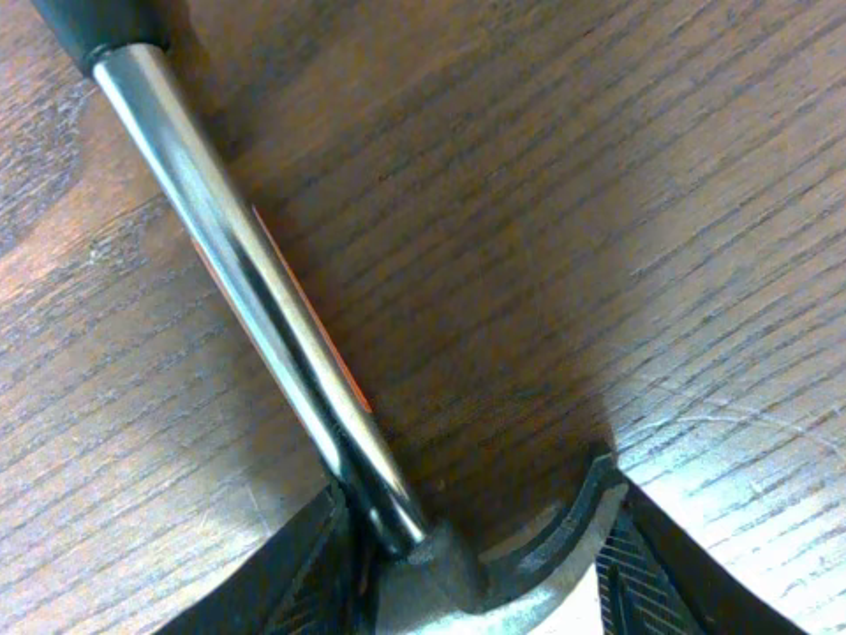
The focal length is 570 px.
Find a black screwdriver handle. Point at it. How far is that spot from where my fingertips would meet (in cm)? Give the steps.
Where the fingertips would meet: pixel (471, 525), depth: about 9.5 cm
Black screwdriver handle: pixel (96, 25), depth: about 7.8 cm
Ahead = object depth - fingertip depth = 7.8 - 9.5 = -1.7 cm
Right of the fingertips: about -5.2 cm
Down from the fingertips: about -7.5 cm
Total distance = sqrt(ahead^2 + right^2 + down^2) = sqrt((-1.7)^2 + (-5.2)^2 + (-7.5)^2) = 9.3 cm
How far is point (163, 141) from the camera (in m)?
0.080
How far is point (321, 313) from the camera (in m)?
0.091
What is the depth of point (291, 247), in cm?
8.9
